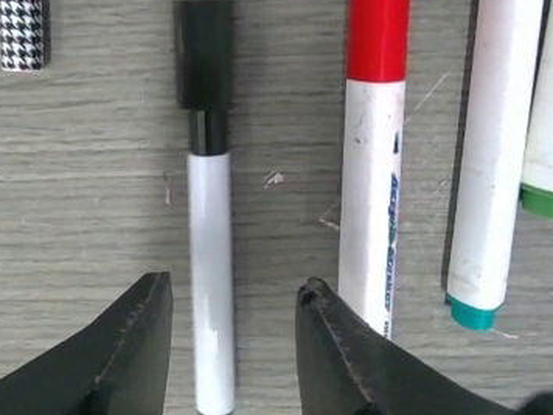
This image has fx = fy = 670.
Picture this frame reflected across its vertical center line. On which side of the black pen cap at [202, 16], left or right, does the thin checkered stick at [28, 45] land? -> right
When pixel columns are numbered from the right, which object has the smaller column index, the thin checkered stick at [28, 45] or the black pen cap at [202, 16]? -> the black pen cap
